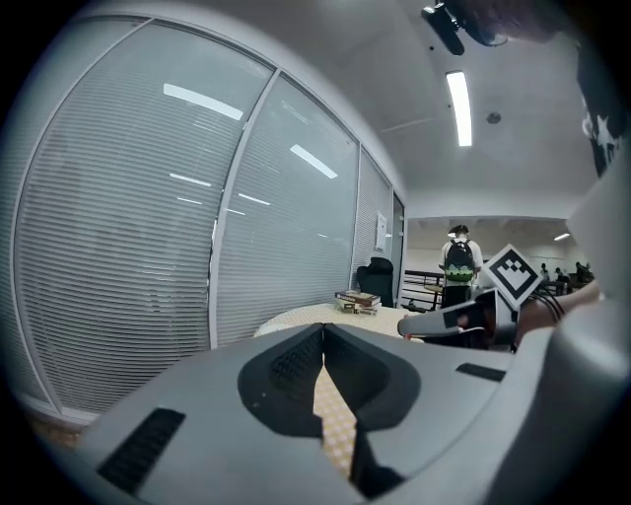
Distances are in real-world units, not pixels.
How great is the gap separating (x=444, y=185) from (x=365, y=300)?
3.270 metres

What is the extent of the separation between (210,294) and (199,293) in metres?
0.051

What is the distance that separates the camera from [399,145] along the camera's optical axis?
2.360 meters

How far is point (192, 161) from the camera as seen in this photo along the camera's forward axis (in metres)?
0.477

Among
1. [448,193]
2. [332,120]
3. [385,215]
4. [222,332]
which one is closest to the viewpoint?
[222,332]

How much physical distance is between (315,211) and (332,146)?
0.648m

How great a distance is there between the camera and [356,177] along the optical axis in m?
1.384

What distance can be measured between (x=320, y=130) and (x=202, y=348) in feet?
5.363

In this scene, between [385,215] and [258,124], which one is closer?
[258,124]

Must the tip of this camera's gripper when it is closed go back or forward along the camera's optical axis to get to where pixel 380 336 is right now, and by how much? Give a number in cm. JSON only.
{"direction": "back", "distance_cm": 3.2}

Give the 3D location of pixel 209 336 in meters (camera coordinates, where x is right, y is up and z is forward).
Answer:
(-0.503, -0.400, 0.555)

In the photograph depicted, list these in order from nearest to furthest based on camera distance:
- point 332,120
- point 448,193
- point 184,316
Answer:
1. point 184,316
2. point 332,120
3. point 448,193

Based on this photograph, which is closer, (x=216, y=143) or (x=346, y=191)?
(x=216, y=143)

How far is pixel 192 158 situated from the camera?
1.556 feet

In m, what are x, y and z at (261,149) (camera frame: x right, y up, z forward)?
(-0.305, 0.570, 0.704)

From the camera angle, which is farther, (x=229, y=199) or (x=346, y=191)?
(x=346, y=191)

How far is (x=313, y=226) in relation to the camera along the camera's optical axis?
3.319 ft

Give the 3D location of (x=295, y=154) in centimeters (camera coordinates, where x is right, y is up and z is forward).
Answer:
(-14.0, 63.8, 86.5)

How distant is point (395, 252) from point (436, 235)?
165.6 cm

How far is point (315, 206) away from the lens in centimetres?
101.8

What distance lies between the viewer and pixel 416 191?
2.724 m

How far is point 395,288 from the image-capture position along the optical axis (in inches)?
108.98

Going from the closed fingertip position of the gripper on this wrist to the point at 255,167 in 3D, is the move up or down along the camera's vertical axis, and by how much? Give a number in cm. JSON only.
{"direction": "up", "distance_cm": 50.4}

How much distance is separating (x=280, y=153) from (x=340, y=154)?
66.5cm

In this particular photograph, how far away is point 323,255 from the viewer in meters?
1.102

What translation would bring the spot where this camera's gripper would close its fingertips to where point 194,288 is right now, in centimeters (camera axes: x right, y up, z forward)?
(-53.7, -10.6, 42.1)

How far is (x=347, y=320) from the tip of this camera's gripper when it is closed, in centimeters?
66.9
